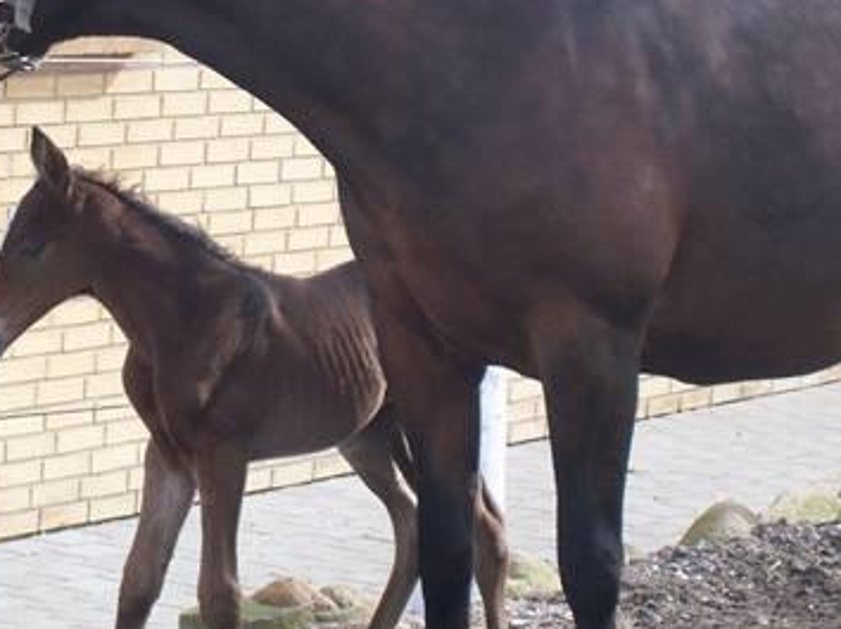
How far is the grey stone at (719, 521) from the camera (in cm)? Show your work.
Edge pixels: (678, 540), (761, 520)
Actual span: about 30.9 cm
Span in pixels = sqrt((761 - 678)^2 + (540 - 520)^2) = 85 px
Focal length: about 2800 px
Distance = focal length * actual span / span in pixels = 2800 * 30.9 / 85 = 1017.9 cm
